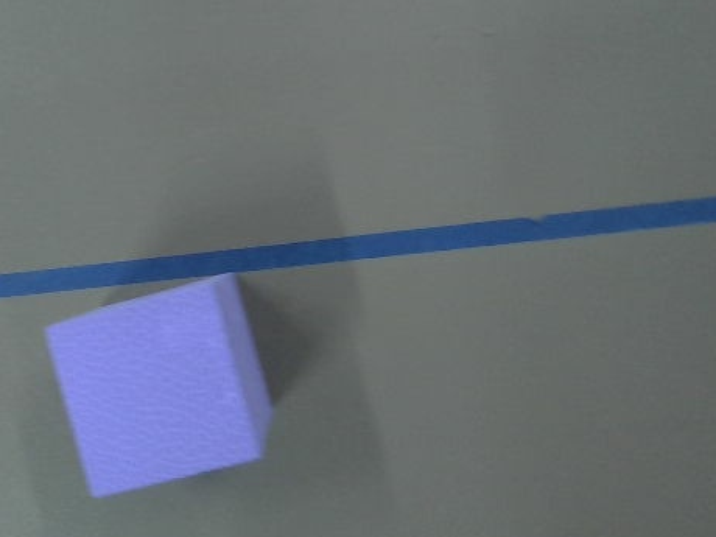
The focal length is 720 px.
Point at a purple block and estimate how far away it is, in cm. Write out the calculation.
Position in the image: (157, 371)
Edge pixels: (138, 299), (186, 475)
Apparent span = √((186 − 138)² + (475 − 299)²) = 182 px
Real span ≈ 6.2 cm
Depth = focal length × real span / apparent span = 720 × 6.2 / 182 = 24.5 cm
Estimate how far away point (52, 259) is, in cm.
31.1
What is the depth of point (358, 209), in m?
0.298
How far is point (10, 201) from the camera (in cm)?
31.3
